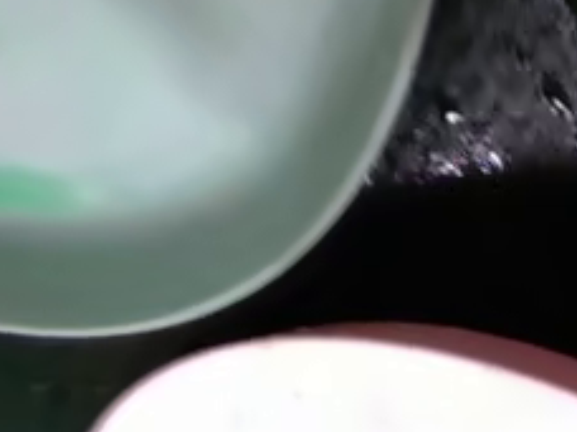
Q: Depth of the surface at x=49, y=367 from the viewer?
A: 19.1 cm
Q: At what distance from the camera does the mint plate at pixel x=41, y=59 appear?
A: 15.1 cm
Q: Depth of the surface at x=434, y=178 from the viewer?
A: 13.3 cm
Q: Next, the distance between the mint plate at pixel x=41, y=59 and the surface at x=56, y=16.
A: 0.9 cm
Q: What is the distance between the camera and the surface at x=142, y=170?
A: 15.4 cm
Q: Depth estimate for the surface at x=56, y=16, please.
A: 14.5 cm
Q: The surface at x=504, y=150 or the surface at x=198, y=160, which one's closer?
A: the surface at x=504, y=150
